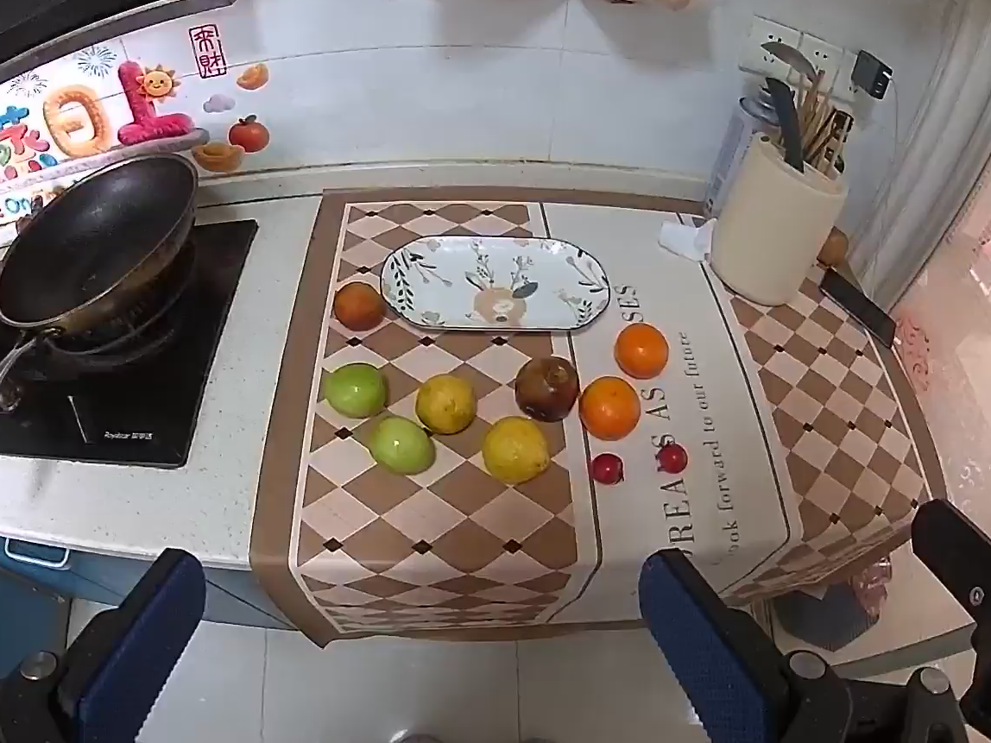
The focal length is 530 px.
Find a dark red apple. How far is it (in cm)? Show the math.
Location: (546, 387)
Opposite edges: (545, 356), (545, 421)
Apparent size = 421 - 356 = 65 px
Physical size: about 6.5 cm
Distance = focal length * physical size / apparent size = 530 * 6.5 / 65 = 53.0 cm
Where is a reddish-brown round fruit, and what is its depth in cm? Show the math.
Location: (361, 305)
Opposite edges: (340, 288), (377, 326)
Apparent size = sqrt((377 - 340)^2 + (326 - 288)^2) = 53 px
Physical size: about 6.1 cm
Distance = focal length * physical size / apparent size = 530 * 6.1 / 53 = 61.0 cm
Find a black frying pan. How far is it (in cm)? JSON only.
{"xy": [97, 243], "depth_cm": 63.4}
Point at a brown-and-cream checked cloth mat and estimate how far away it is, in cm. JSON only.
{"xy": [443, 528], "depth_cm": 48.3}
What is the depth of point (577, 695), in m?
1.036
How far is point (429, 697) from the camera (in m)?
1.053
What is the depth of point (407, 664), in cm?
109.7
